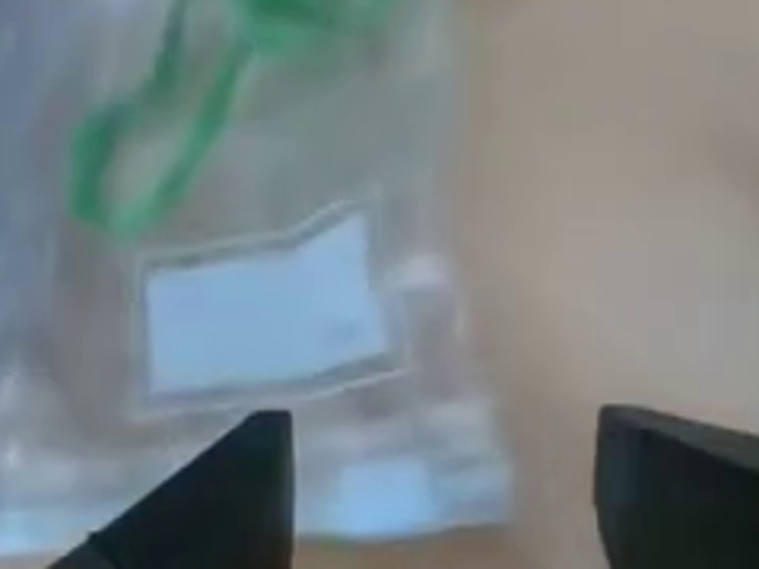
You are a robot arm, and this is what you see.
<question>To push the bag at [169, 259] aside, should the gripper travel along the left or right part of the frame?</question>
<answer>left</answer>
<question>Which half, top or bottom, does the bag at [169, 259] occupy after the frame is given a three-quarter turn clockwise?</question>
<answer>bottom</answer>
